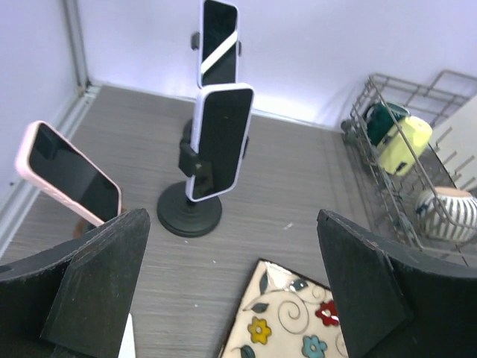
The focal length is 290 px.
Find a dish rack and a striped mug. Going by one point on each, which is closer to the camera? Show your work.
Dish rack: pixel (390, 194), depth ≈ 56.0 cm
Striped mug: pixel (457, 201), depth ≈ 48.7 cm
Comparison: 48.7 < 56.0
Closer to the camera: striped mug
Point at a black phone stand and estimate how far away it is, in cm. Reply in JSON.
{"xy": [186, 218], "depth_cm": 47.9}
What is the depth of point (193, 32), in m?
0.642
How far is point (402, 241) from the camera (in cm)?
57.4
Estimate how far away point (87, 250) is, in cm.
9.0
